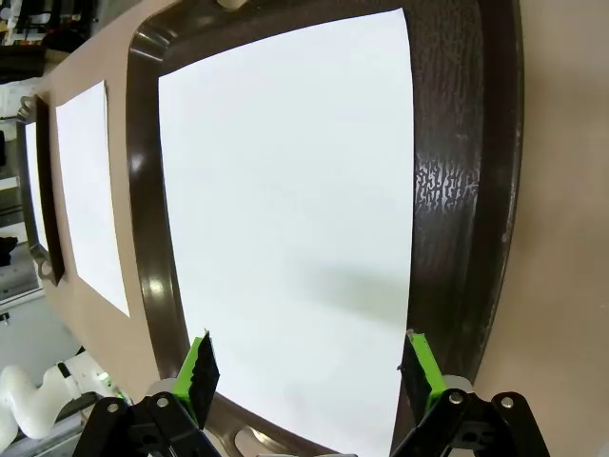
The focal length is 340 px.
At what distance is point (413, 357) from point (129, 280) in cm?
36.5

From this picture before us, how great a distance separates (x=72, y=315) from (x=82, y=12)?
267.5cm

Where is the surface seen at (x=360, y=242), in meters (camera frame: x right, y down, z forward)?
(0.029, 0.002, 0.182)

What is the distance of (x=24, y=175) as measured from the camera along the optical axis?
25.20 inches

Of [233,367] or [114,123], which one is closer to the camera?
[233,367]

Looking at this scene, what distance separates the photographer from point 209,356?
0.427ft

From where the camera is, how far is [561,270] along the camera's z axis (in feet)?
0.424

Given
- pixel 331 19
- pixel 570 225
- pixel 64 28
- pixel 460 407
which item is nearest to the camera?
pixel 460 407

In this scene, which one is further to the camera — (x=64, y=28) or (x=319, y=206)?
(x=64, y=28)

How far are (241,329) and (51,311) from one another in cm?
467.5

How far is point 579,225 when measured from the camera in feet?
0.395

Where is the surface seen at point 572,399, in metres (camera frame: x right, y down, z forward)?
(0.141, 0.085, 0.127)

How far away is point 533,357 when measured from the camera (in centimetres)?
14.3

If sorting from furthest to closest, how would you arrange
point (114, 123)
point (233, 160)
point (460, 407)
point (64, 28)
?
point (64, 28) → point (114, 123) → point (233, 160) → point (460, 407)

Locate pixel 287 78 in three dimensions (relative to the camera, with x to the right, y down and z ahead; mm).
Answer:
(-11, -92, 182)

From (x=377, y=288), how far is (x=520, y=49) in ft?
0.449

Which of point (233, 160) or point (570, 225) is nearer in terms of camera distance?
point (570, 225)

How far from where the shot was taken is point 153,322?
0.313 m

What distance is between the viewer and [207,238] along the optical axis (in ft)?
0.843

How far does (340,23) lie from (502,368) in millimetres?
203

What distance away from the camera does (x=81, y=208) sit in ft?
1.425

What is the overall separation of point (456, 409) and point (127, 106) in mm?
303

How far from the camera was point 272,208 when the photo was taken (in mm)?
212
